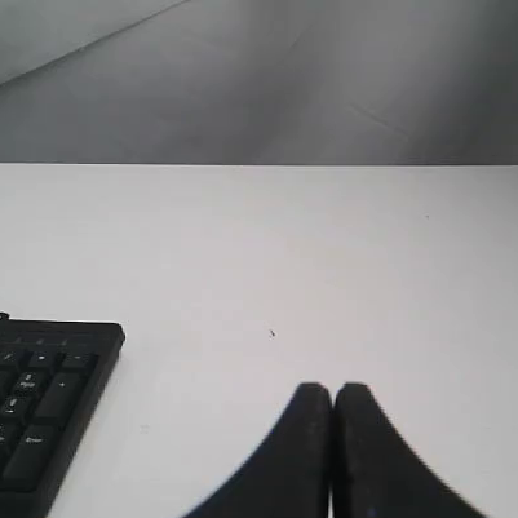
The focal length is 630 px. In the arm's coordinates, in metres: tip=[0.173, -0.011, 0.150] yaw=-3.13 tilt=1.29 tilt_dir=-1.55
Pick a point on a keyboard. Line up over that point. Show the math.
Keyboard: at (5, 390)
Spot straight below the gripper: below the picture
Offset right in the picture ≈ -0.168 m
Offset up in the picture ≈ 0.166 m
Picture right, in the arm's axes = (cos(yaw), sin(yaw)) = (cos(-3.13), sin(-3.13)) = (-1.000, -0.012)
Picture up, in the arm's axes = (-sin(yaw), cos(yaw)) = (0.012, -1.000)
Move = offset right × picture right + offset up × picture up = -0.168 × (-1.000, -0.012) + 0.166 × (0.012, -1.000) = (0.170, -0.164) m
New position = tip + move = (0.173, -0.011) + (0.170, -0.164) = (0.343, -0.175) m
Length of the move = √(0.170² + (-0.164)²) = 0.236 m
Lined up before moving (within 0.02 m)? 0.236 ≥ 0.02, so no
